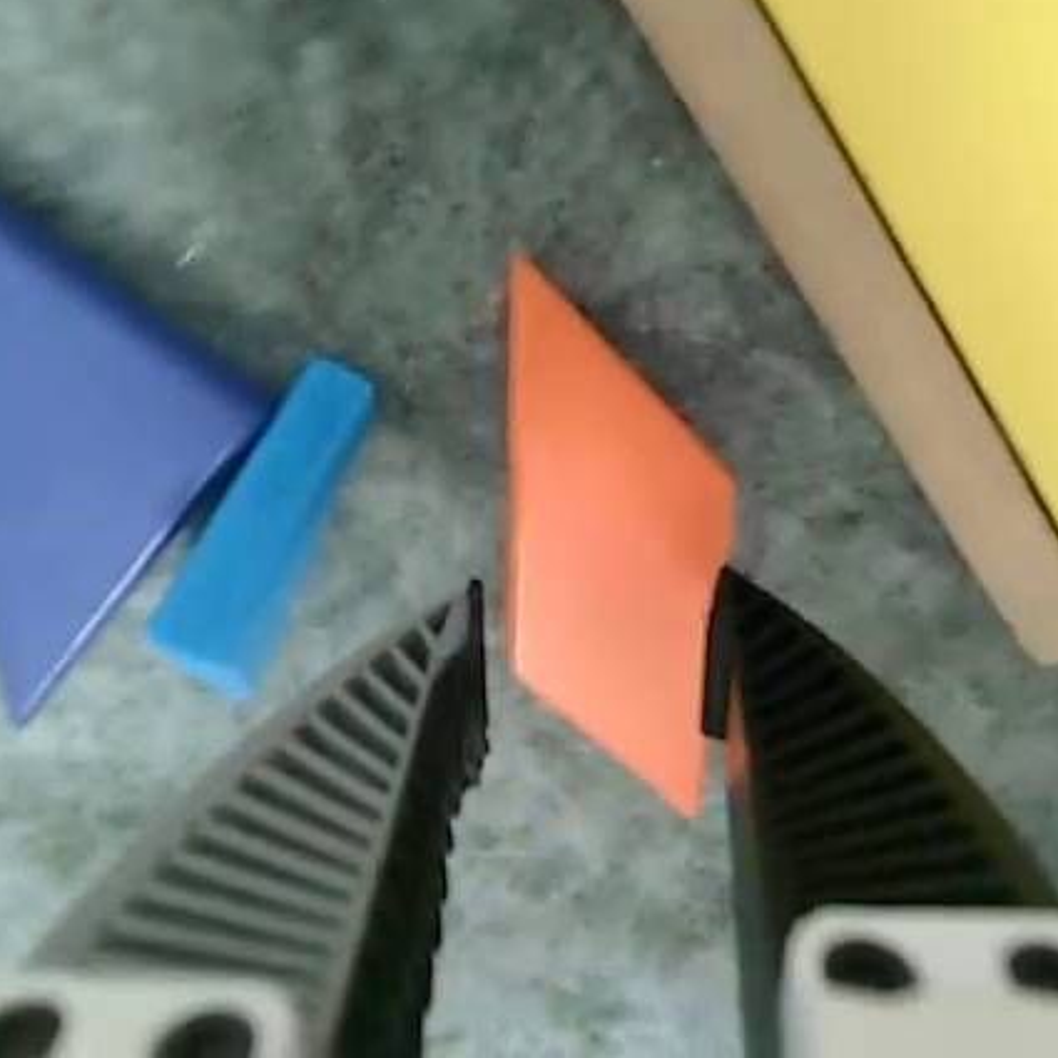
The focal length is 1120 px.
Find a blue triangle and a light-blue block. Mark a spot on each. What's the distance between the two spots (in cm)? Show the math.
Blue triangle: at (28, 399), depth ≈ 11.7 cm
Light-blue block: at (262, 521), depth ≈ 11.9 cm
Offset in the image plane ≈ 2.7 cm
Depth offset = 11.9 - 11.7 = 0.2 cm
Distance = √(offset in the image plane² + depth offset²) = √(2.7² + 0.2²) = 2.7 cm
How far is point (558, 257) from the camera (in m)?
0.123
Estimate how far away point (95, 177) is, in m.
0.118
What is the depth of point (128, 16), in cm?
11.2
